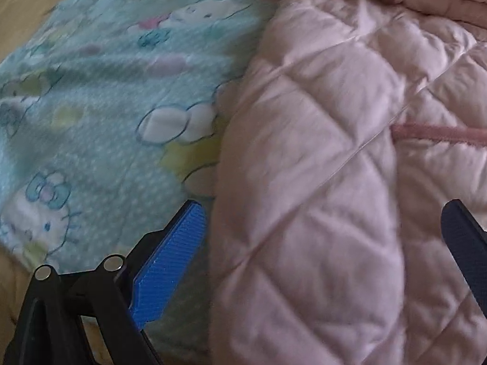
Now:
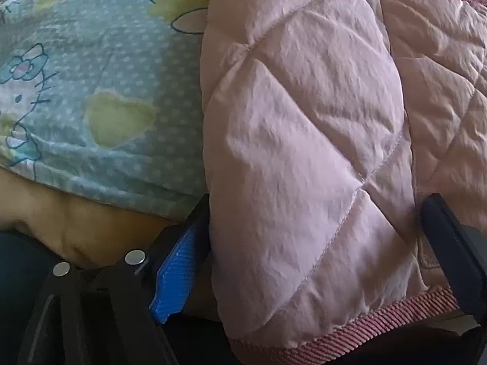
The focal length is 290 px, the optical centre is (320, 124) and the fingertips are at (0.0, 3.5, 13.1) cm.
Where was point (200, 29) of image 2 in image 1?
[210, 196]
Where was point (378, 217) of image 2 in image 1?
out of view
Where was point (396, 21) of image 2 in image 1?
[409, 199]
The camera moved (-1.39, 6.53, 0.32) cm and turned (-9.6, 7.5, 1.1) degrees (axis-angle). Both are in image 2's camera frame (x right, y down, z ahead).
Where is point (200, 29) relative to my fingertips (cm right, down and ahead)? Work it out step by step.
Match in image 1: (210, 196)
Lens distortion: too large to triangulate
Depth by eye: about 13.9 cm
Right of the camera: about -6.4 cm
Down from the camera: about -5.1 cm
From the fingertips = (right, down, depth) - fingertips = (-6.4, -5.1, 13.9) - (0.0, 3.5, 13.1) = (-6.4, -8.6, 0.8) cm
If I closed now, would that point be between the fingertips? no
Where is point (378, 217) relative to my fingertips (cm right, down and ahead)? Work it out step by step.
Match in image 1: out of view, so can't triangulate
Depth by eye: about 9.6 cm
Right of the camera = (x - centre x) * depth / focal length = (378 - 320) * 9.6 / 290 = 1.9 cm
Down from the camera = (y - centre y) * depth / focal length = (217 - 124) * 9.6 / 290 = 3.1 cm
From the fingertips = (right, down, depth) - fingertips = (1.9, 3.1, 9.6) - (0.0, 3.5, 13.1) = (1.9, -0.4, -3.5) cm
If I closed now, would that point be between the fingertips? maybe
